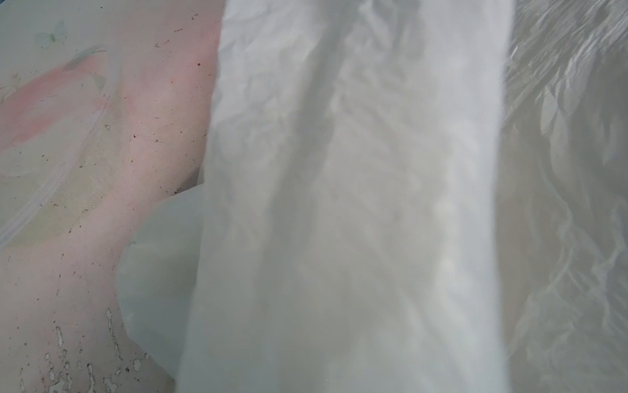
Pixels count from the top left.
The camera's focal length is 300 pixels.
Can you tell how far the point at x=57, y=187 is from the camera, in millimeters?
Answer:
~285 mm
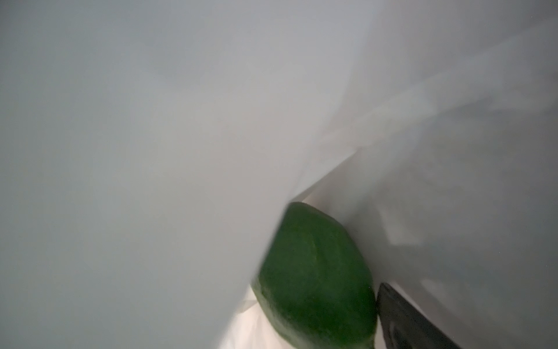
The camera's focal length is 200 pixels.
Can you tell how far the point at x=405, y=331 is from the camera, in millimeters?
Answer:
~71 mm
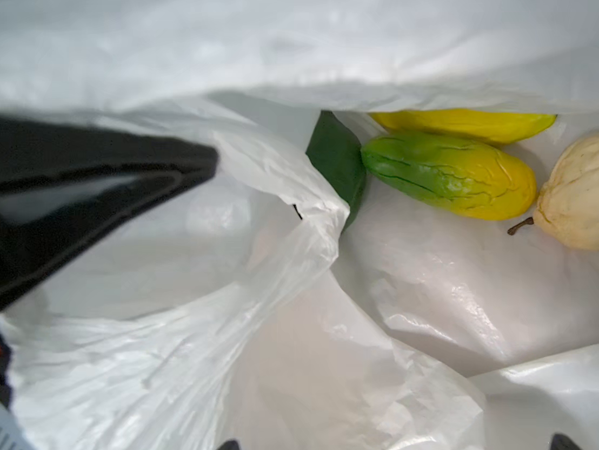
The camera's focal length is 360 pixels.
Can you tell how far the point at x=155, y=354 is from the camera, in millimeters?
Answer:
~135 mm
